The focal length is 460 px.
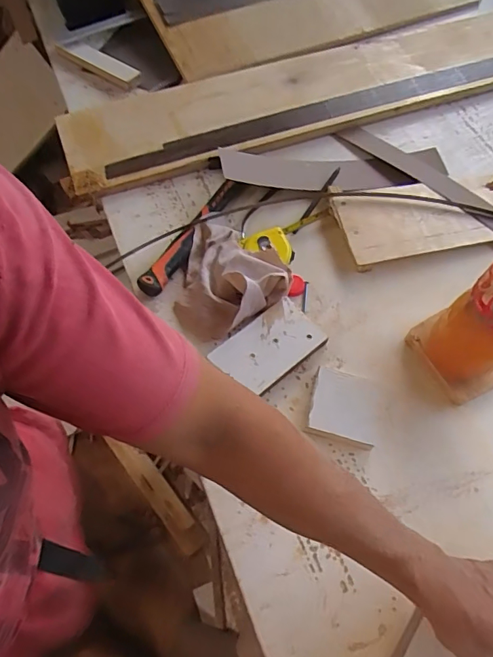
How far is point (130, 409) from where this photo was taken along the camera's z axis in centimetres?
25.9

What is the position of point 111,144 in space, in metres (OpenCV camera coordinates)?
(-0.210, -0.286, 0.721)

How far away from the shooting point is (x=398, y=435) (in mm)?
543

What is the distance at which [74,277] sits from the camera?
23.1cm

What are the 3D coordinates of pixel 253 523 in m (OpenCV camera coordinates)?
(0.007, 0.209, 0.496)

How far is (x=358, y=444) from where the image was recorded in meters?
0.527

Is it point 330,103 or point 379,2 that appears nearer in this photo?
point 330,103

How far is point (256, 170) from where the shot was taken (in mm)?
683

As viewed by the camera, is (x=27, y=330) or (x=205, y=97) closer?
(x=27, y=330)

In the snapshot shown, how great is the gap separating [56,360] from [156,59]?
0.760 m

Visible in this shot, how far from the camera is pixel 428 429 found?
546mm

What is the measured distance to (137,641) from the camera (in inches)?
42.33

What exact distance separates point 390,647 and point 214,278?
1.456ft

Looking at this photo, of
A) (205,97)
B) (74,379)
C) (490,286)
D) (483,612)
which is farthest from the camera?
(205,97)

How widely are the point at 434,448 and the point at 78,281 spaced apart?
0.457m

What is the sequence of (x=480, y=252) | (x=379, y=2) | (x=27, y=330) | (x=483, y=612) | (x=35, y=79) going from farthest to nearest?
(x=35, y=79)
(x=379, y=2)
(x=480, y=252)
(x=483, y=612)
(x=27, y=330)

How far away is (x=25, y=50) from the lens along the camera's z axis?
133.5 cm

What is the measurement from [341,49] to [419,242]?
1.348 ft

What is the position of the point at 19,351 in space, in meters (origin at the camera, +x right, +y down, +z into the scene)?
(-0.106, 0.011, 0.216)

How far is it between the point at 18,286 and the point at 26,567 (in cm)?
25.2

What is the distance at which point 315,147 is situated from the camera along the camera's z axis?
74.5 centimetres

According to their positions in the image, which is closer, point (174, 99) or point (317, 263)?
point (317, 263)

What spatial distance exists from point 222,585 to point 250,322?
82.8cm
